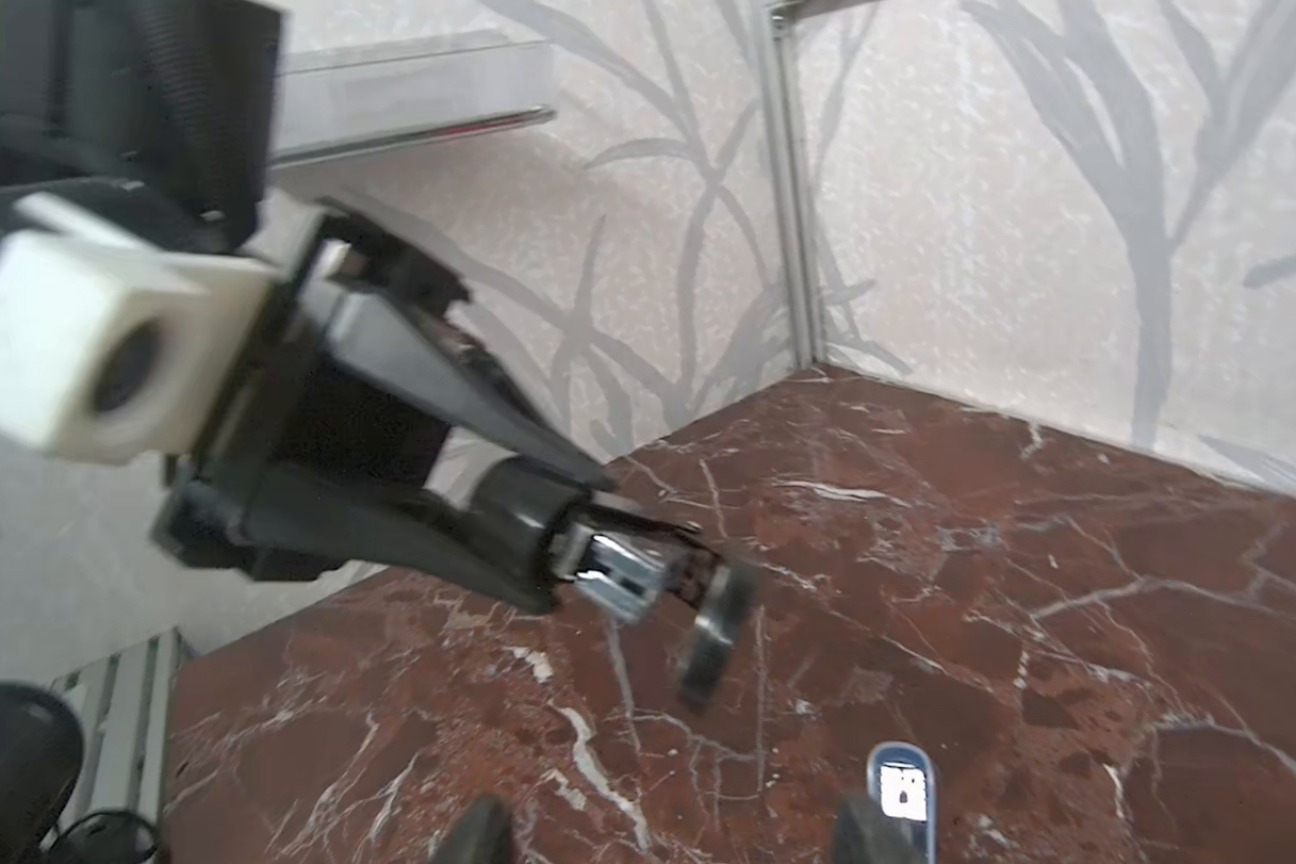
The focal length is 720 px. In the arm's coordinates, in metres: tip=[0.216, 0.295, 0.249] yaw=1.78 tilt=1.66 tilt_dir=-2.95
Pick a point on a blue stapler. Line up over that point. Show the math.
Blue stapler: pixel (900, 784)
Where the gripper would land: below the image
Gap right in the image ~ 0.076 m
Gap up in the image ~ 0.169 m
Image right, in the arm's axes = (cos(yaw), sin(yaw)) = (cos(1.78), sin(1.78)) = (-0.208, 0.978)
Image up, in the arm's axes = (-sin(yaw), cos(yaw)) = (-0.978, -0.208)
Move = gap right * image right + gap up * image up = 0.076 * (-0.208, 0.978) + 0.169 * (-0.978, -0.208) = (-0.181, 0.039) m
New position = tip + move = (0.216, 0.295) + (-0.181, 0.039) = (0.035, 0.334) m
Length of the move = sqrt((-0.181)**2 + 0.039**2) = 0.185 m
Lined up already (within 0.02 m)? 0.185 >= 0.02, so no
